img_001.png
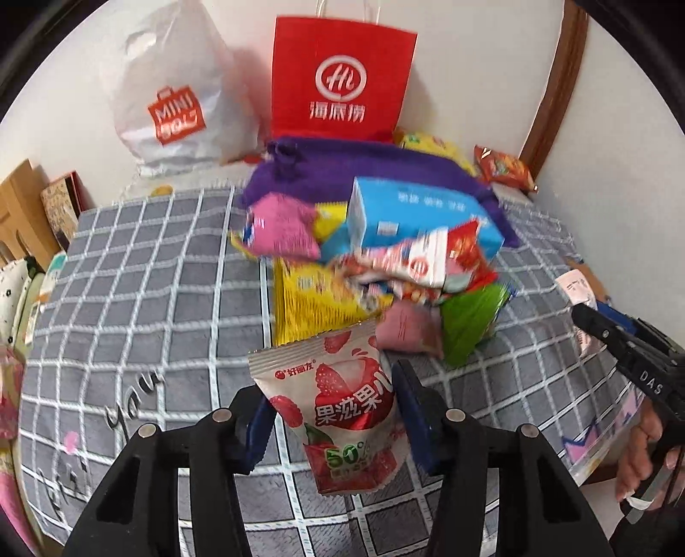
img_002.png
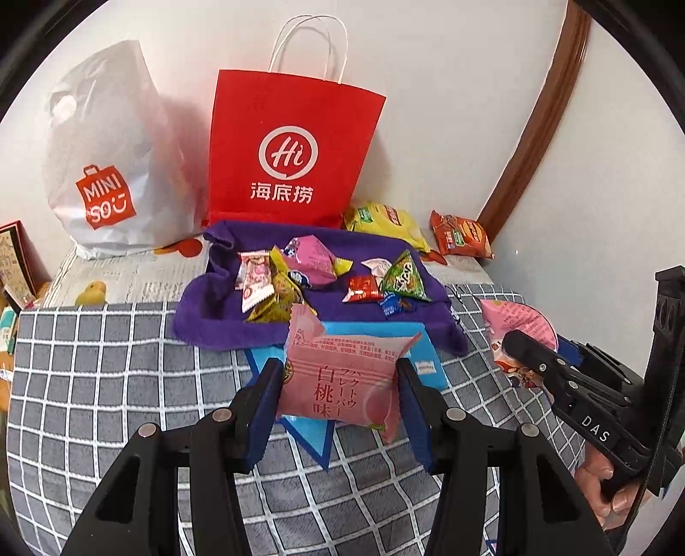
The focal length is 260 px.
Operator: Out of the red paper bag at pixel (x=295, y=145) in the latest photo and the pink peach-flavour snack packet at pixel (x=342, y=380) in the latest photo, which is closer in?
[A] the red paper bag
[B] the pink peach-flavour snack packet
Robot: B
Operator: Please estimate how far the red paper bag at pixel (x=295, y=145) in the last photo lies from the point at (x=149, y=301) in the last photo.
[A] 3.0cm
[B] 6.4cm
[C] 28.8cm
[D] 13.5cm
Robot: C
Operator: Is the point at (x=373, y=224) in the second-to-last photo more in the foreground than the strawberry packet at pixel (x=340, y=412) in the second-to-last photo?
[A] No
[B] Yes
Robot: A
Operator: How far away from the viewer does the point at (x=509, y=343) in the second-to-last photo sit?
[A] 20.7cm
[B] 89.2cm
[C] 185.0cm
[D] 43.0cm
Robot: A
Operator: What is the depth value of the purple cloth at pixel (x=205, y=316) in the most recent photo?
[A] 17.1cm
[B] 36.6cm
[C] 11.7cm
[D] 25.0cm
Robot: D
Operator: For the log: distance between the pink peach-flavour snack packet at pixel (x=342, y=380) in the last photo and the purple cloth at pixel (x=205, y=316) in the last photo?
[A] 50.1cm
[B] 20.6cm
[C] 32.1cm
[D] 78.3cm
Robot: B
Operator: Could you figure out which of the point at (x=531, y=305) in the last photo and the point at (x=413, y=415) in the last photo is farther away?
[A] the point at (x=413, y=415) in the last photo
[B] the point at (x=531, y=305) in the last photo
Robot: B
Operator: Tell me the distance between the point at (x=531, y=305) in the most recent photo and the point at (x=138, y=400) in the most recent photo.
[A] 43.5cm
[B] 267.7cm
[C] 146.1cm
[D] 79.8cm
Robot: D
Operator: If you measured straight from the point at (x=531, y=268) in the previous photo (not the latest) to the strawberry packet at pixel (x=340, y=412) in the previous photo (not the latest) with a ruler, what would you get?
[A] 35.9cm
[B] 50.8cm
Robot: A
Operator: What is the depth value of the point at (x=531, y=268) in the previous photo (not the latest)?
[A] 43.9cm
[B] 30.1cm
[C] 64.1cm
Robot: B
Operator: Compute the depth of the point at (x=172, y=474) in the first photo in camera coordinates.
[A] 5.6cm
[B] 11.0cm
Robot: A
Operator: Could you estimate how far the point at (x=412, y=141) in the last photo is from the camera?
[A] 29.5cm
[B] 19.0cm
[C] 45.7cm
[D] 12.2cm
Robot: C
